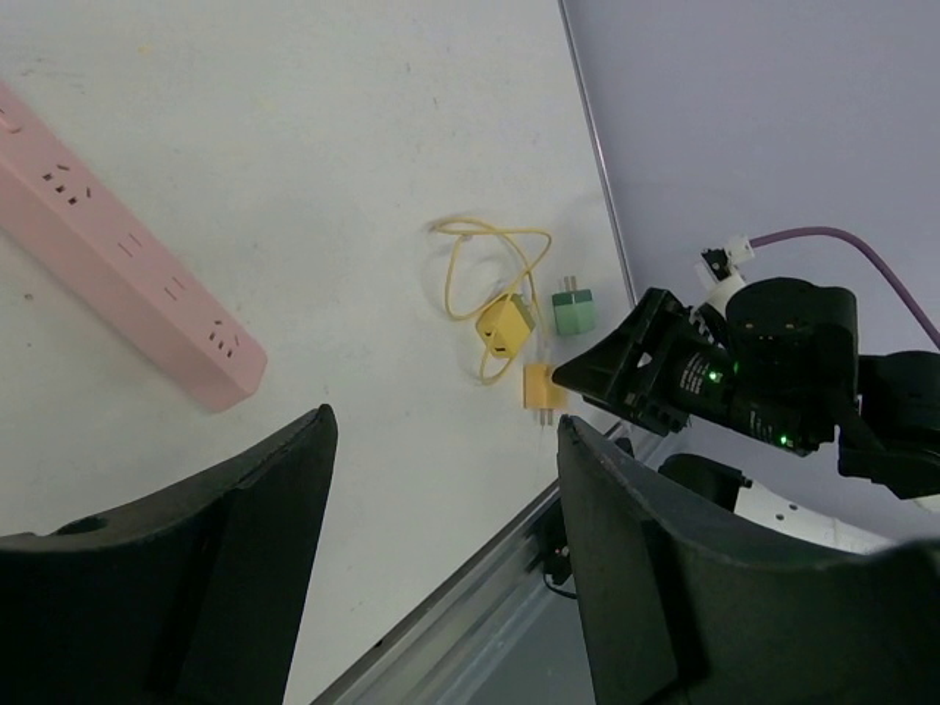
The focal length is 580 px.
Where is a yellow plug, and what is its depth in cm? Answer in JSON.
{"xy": [544, 395], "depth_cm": 56.6}
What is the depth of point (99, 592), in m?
0.056
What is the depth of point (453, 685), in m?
0.449
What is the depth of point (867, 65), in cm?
57.6
